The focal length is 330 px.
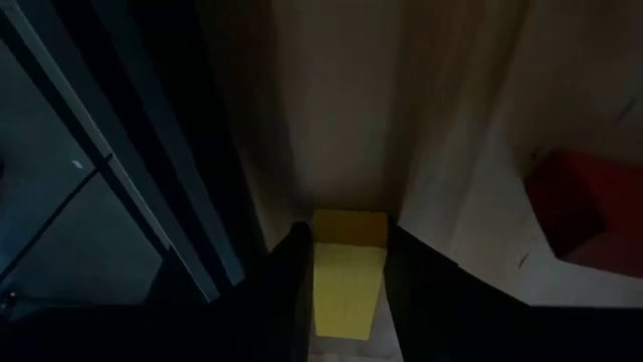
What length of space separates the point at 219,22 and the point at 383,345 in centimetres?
18.4

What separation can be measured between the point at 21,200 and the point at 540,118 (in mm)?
2221

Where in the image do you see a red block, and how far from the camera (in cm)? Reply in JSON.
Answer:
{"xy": [588, 215], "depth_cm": 6.9}

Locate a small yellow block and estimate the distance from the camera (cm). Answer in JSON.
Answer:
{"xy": [349, 272], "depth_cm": 10.5}

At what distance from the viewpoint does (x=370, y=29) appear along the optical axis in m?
0.07

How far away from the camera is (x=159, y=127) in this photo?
70 mm

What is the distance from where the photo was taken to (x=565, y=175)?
0.08 meters

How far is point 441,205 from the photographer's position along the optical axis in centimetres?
10.1

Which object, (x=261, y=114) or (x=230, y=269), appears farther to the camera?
(x=230, y=269)

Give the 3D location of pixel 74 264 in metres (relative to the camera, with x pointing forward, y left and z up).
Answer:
(2.052, 1.588, -0.518)

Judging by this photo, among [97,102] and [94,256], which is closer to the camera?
[97,102]

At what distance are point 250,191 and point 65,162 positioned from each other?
1.68m

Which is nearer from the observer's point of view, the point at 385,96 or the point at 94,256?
the point at 385,96

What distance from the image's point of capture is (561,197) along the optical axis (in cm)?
7.6

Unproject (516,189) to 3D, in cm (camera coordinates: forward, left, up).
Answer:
(9.3, -5.6, -0.2)

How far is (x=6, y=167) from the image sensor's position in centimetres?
145.3

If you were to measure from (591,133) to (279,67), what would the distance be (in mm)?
76

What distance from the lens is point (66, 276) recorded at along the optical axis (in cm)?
217.3

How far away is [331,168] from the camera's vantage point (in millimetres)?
95
